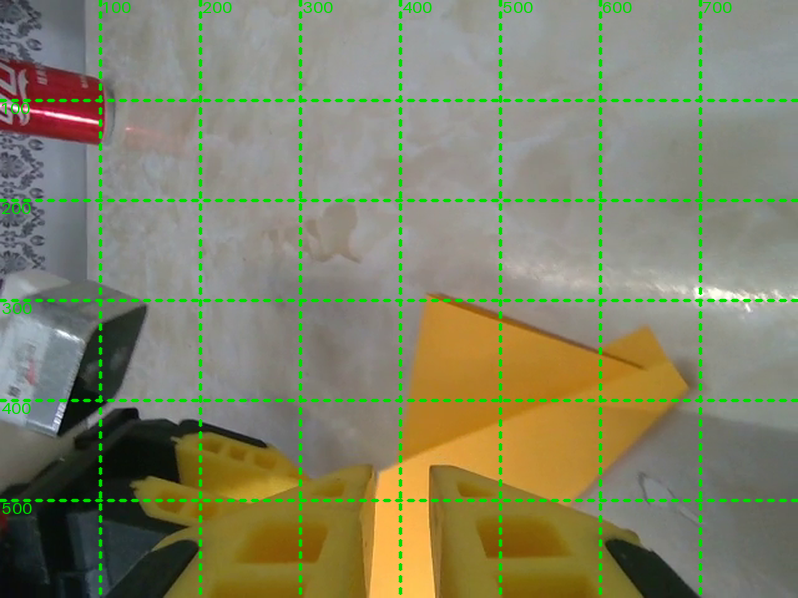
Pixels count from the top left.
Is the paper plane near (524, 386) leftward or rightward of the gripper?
Right.
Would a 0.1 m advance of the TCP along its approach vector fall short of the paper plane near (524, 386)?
No.
